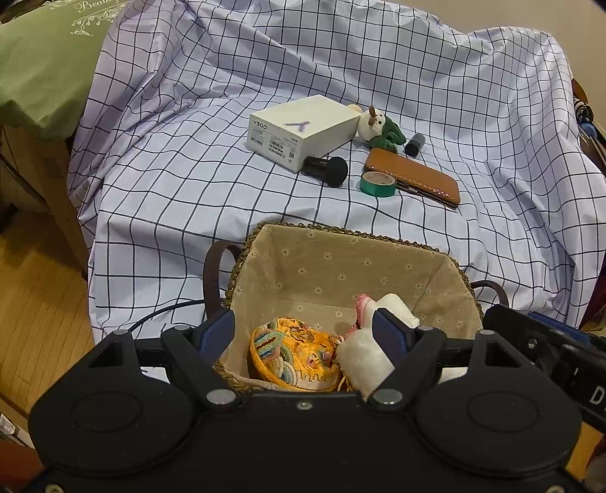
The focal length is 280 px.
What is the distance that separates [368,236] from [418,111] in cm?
41.7

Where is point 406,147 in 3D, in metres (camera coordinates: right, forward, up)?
(0.186, 0.474, 0.183)

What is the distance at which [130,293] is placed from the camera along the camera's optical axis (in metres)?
0.30

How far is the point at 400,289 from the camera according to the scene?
332 millimetres

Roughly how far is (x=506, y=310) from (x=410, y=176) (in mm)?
304

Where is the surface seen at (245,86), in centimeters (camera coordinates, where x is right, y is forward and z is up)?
(-12.8, 52.4, 34.2)

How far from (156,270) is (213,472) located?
324 mm

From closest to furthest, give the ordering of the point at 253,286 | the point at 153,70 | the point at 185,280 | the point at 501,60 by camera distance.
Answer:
the point at 253,286
the point at 185,280
the point at 153,70
the point at 501,60

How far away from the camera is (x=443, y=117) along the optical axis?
533 mm

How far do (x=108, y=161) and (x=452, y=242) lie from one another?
1.622 ft

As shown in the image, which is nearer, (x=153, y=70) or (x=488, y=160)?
(x=153, y=70)

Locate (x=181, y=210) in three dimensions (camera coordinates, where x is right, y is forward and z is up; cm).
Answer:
(-14.4, 30.4, 4.3)

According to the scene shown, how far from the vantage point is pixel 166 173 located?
331mm

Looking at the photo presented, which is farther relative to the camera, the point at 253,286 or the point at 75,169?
the point at 75,169

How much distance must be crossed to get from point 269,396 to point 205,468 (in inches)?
1.00

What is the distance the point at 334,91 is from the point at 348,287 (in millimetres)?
432

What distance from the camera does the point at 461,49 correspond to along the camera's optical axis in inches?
17.05

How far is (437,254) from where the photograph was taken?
0.31m

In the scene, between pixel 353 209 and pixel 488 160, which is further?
pixel 488 160

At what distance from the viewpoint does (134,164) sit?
0.34 m

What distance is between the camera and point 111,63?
10.80 inches

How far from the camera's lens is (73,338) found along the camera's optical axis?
2.183 ft

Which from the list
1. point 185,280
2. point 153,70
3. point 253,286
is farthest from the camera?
point 153,70
